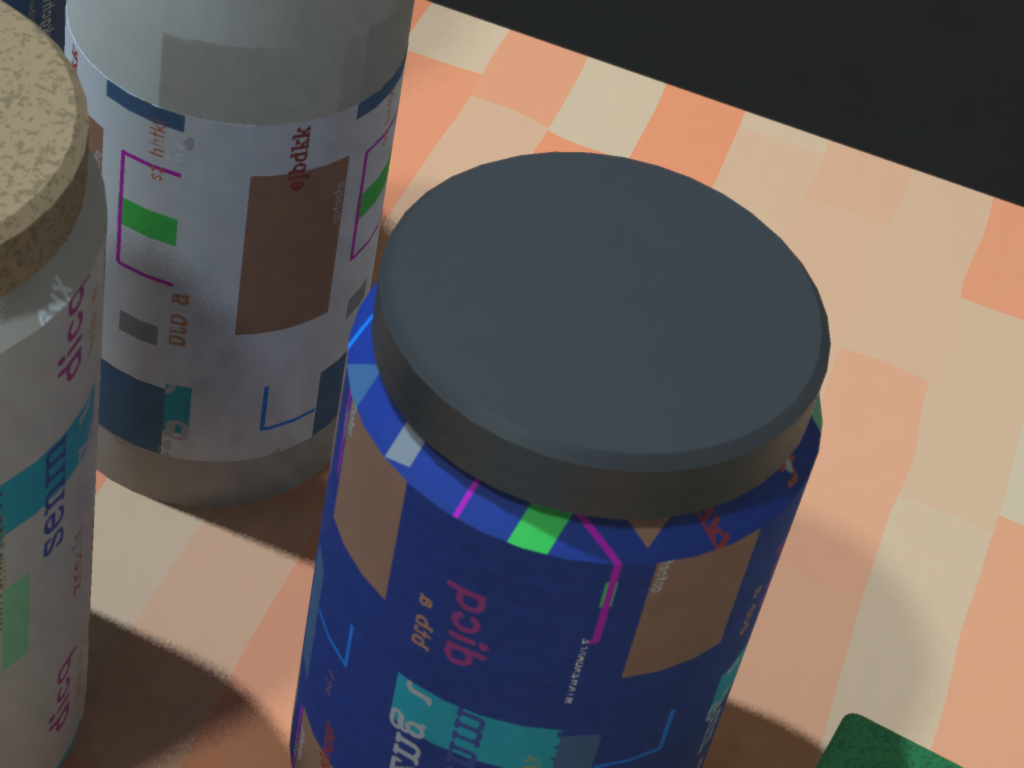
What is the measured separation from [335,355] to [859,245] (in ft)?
0.570

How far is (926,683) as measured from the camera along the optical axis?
0.503m

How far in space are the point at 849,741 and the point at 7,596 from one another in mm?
160

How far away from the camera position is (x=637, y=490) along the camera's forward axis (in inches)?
13.89

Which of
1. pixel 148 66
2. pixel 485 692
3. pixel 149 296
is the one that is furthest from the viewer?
pixel 149 296

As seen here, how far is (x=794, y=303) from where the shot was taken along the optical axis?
37.9cm

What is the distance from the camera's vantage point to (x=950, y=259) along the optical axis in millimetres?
606

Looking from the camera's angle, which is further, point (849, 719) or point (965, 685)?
point (965, 685)

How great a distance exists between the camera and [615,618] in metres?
0.370

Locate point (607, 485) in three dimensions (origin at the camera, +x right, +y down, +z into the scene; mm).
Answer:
(15, 16, 352)

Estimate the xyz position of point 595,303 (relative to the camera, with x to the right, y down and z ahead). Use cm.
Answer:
(1.4, -1.3, 37.2)

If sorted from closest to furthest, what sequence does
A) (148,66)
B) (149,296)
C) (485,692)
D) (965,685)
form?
(485,692) → (148,66) → (149,296) → (965,685)

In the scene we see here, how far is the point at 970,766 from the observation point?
0.488 meters

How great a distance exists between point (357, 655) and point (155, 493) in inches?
4.56

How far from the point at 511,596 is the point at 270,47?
0.116 meters

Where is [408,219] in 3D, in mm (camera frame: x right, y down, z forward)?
(-17, -27, 379)

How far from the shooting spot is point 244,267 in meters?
0.455

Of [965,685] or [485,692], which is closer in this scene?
[485,692]

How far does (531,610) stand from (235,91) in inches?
4.67

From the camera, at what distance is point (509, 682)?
38.3 centimetres

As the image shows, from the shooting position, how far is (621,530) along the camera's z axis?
36.0cm

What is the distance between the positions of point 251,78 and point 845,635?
18.7 centimetres
